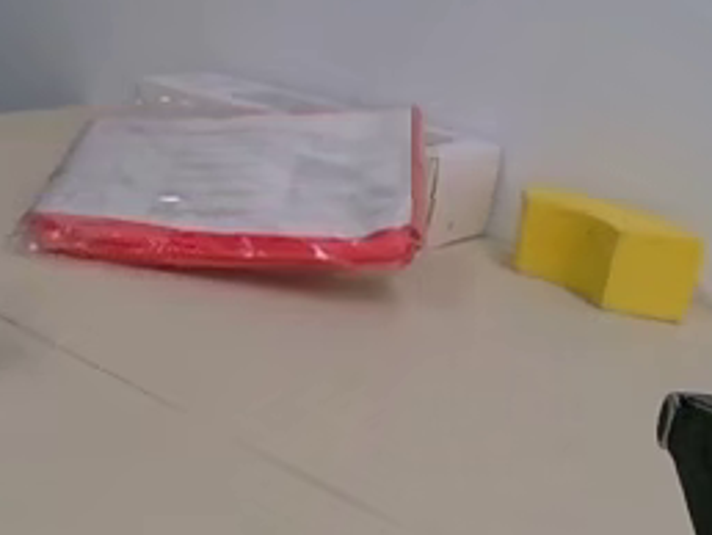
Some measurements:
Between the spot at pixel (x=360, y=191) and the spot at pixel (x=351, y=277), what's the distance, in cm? About 4.9 centimetres, straight-line.
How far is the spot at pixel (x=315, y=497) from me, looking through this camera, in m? Approximately 0.367 metres.
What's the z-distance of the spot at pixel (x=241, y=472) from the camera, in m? 0.374 metres, roughly.
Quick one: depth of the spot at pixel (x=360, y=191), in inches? Its depth is about 24.7 inches.
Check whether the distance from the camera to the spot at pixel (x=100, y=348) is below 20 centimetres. no
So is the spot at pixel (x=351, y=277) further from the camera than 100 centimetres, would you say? no
